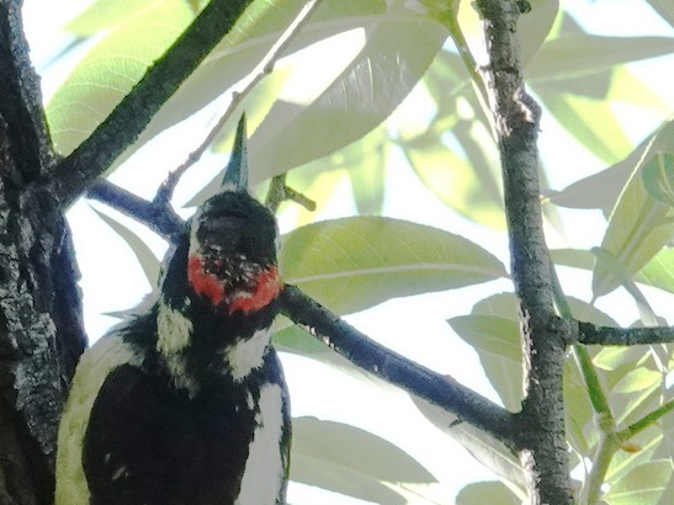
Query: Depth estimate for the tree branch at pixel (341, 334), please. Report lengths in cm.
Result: 62.6 cm.
